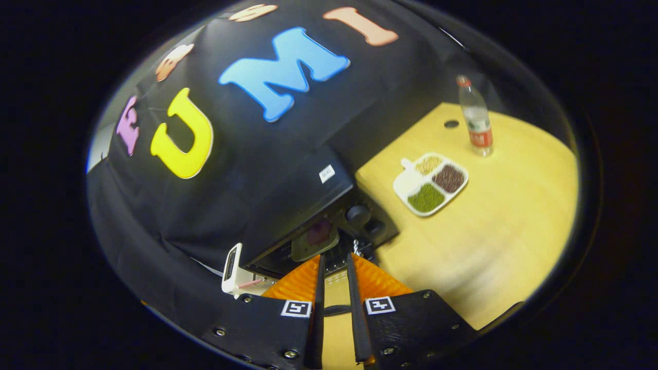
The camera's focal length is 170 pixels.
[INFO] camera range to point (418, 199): 13 in
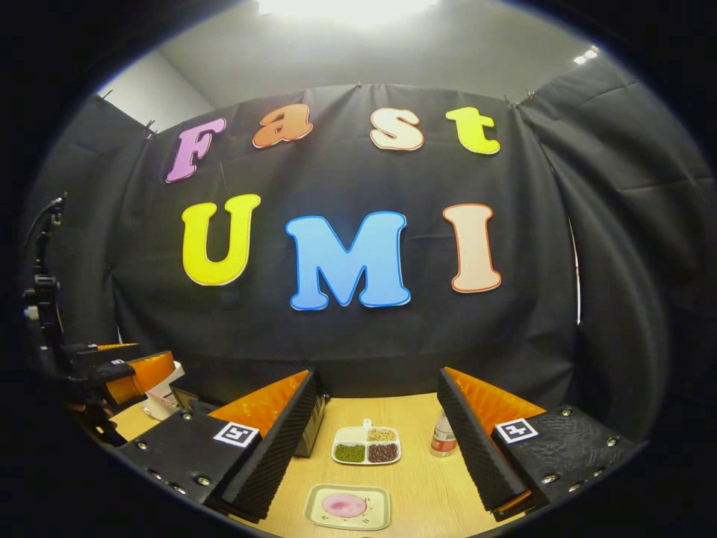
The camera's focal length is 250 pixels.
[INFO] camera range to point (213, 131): 28 in
